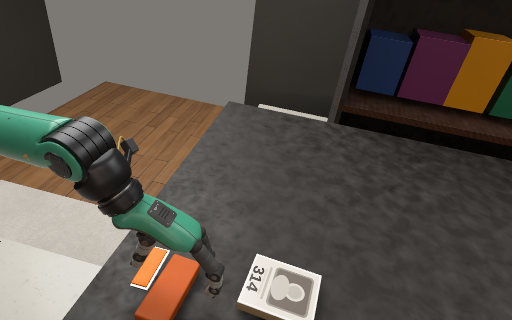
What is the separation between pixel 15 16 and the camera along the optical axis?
2385 mm

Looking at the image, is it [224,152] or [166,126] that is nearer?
[224,152]

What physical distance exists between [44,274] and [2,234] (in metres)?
0.68

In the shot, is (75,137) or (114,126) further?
(114,126)

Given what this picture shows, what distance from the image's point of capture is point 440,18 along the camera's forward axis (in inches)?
52.43

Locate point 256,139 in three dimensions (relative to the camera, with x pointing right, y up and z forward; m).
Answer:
(0.002, 0.070, 1.126)

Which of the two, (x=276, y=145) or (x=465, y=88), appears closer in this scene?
(x=276, y=145)

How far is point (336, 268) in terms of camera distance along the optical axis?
2.336 feet

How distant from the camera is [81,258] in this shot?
1469 millimetres

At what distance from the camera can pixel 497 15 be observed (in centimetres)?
128.5

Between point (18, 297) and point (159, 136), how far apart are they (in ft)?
5.06

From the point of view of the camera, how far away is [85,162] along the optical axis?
1.356 feet

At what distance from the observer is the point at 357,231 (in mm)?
815

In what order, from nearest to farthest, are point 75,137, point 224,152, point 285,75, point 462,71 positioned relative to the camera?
1. point 75,137
2. point 224,152
3. point 462,71
4. point 285,75

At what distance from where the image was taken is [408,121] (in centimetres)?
129.9

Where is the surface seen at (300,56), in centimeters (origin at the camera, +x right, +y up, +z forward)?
(31.8, 74.1, 234.9)

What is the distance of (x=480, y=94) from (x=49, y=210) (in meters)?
2.05

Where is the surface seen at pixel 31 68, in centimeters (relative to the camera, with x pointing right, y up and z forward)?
(-179.1, 73.0, 261.9)

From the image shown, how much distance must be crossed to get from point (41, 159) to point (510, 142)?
1502 mm

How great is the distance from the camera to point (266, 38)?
2.33 meters

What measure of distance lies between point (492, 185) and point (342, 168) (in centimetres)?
50.0

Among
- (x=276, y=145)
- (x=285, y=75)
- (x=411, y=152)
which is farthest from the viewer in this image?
(x=285, y=75)

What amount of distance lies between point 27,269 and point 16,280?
0.142ft
